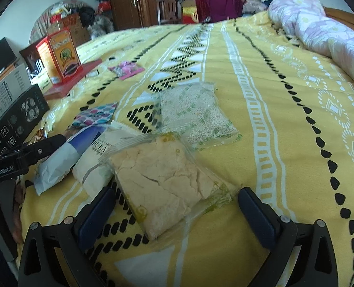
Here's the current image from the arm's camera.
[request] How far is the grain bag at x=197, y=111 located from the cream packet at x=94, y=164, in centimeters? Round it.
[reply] 11 cm.
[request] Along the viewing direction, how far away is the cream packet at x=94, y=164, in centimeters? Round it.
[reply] 11 cm.
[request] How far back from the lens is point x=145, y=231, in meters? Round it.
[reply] 0.08 m.
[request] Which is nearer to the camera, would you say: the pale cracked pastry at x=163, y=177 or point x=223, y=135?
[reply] The pale cracked pastry at x=163, y=177.
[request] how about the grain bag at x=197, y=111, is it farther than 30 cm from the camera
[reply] Nope.
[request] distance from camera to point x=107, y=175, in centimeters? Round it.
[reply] 10 cm.
